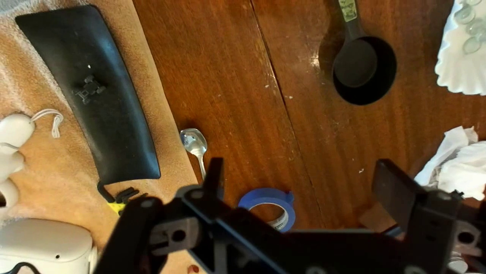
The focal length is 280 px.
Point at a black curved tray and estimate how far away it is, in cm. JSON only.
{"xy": [95, 95], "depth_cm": 39.4}
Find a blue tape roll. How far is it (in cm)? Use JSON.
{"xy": [265, 196], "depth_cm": 49.8}
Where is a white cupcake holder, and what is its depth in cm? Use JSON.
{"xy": [461, 72], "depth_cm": 36.4}
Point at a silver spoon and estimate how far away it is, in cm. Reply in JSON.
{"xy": [194, 142], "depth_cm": 43.8}
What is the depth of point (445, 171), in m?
0.47
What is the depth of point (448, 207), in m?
0.11
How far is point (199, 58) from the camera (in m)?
0.39
